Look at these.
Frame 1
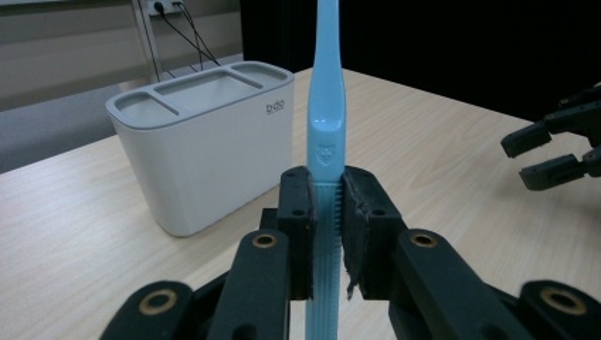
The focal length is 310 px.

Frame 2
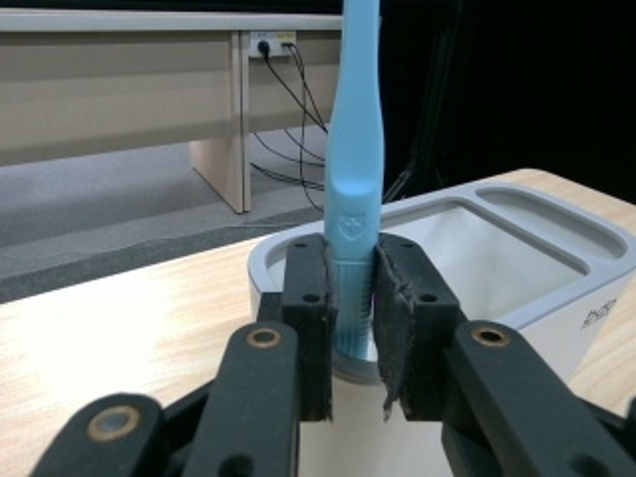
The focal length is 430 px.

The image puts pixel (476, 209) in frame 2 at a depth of 7.7 inches.
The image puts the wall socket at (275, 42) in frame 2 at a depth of 52.4 inches.
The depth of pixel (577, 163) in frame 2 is 41.9 inches.
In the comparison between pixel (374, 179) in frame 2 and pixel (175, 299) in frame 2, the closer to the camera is pixel (374, 179) in frame 2.
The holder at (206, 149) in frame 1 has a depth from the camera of 9.2 inches.
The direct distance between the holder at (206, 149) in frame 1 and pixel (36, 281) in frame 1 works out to 6.5 inches.
